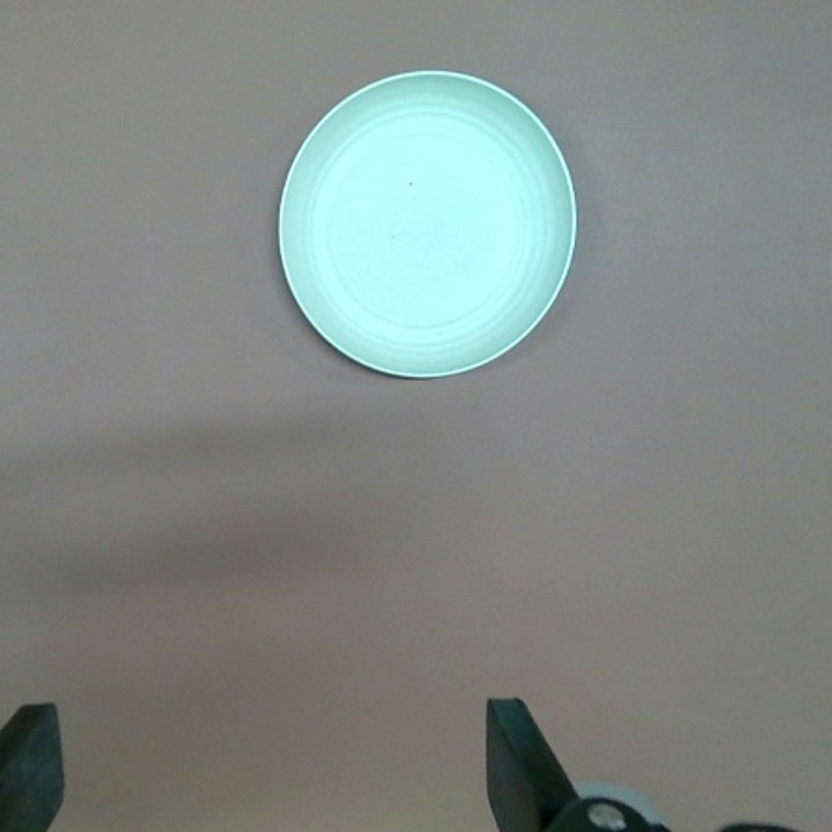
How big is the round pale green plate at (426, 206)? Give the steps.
True span ≈ 22.6 cm
Edge pixels: (428, 71), (428, 375)
Span in pixels = 375 - 71 = 304 px
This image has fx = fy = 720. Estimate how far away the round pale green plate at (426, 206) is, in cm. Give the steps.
Depth = focal length · true span / span in pixels = 720 · 22.6 / 304 = 53.5 cm
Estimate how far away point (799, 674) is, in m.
0.62
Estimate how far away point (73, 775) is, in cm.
66.8
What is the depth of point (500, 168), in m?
0.55
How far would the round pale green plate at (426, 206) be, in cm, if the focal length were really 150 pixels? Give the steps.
Depth = focal length · true span / span in pixels = 150 · 22.6 / 304 = 11.2 cm
